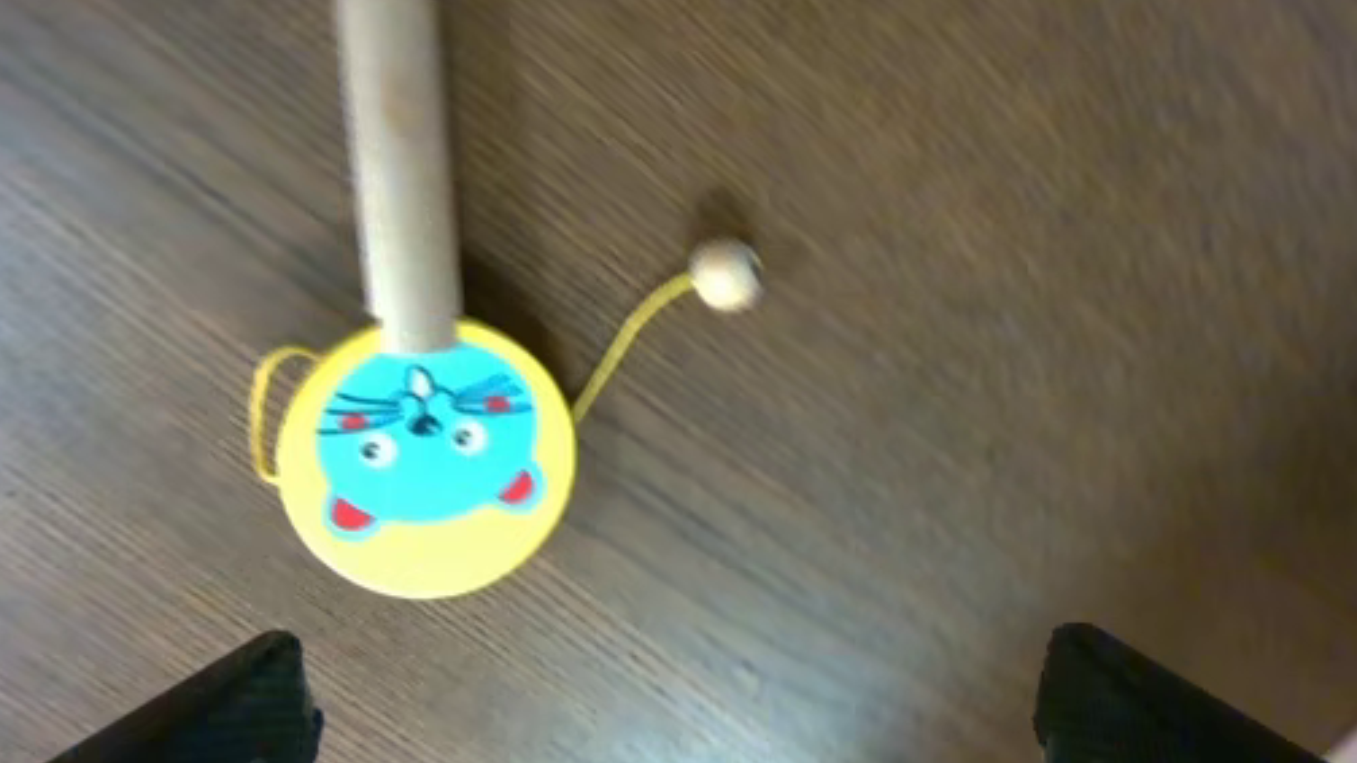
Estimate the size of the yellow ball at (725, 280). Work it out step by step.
Real span ≈ 1.3 cm
Opposite edges: (725, 241), (725, 311)
Apparent span = 311 - 241 = 70 px
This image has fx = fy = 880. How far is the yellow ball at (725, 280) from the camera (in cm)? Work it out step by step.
Depth = focal length * real span / apparent span = 880 * 1.3 / 70 = 16.3 cm
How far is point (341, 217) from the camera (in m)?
0.161
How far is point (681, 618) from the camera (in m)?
0.181
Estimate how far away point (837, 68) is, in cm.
15.7
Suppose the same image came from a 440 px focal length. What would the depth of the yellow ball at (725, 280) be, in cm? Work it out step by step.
Depth = focal length * real span / apparent span = 440 * 1.3 / 70 = 8.2 cm
